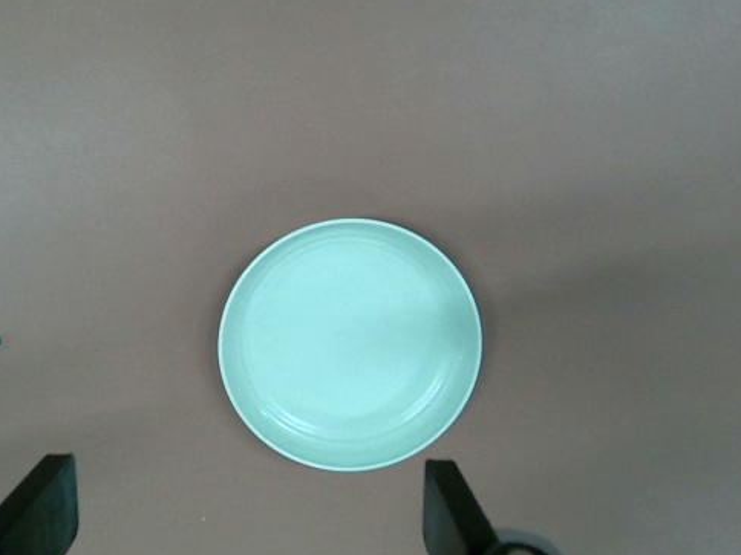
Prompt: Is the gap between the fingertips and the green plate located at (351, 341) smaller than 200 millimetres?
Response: Nope.

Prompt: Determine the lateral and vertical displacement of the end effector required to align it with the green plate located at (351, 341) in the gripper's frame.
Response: Right by 58 millimetres, down by 42 millimetres.

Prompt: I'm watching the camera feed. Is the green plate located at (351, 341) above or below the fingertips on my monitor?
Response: Above.

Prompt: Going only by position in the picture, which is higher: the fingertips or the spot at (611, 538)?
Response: The fingertips.

